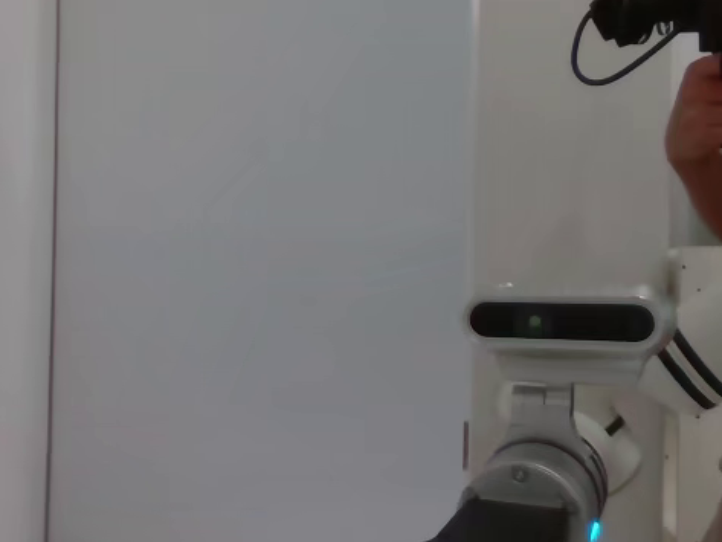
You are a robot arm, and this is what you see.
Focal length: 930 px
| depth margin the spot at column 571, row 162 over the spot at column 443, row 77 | 689 mm |
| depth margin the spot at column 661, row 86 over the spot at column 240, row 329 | 656 mm |
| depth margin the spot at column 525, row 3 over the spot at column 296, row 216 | 673 mm |
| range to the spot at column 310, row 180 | 779 mm |
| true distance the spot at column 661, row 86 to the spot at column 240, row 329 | 927 mm |
